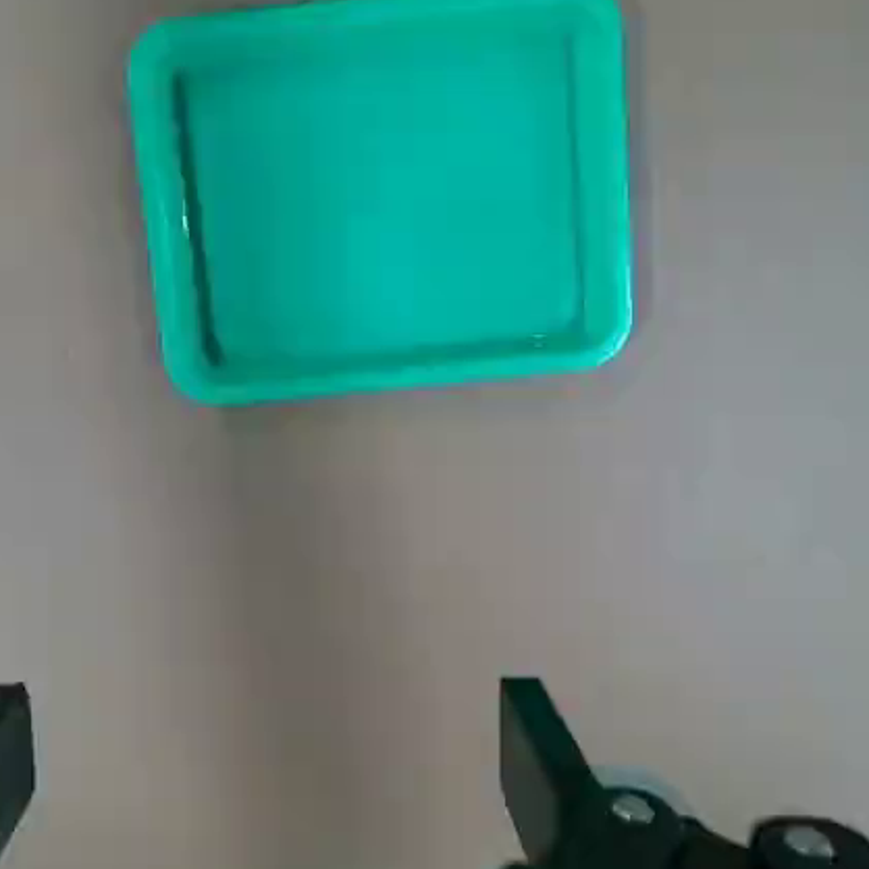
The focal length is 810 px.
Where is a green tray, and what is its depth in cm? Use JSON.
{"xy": [385, 179], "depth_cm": 57.4}
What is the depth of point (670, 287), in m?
0.583
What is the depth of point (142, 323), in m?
0.598
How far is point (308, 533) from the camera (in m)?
0.624
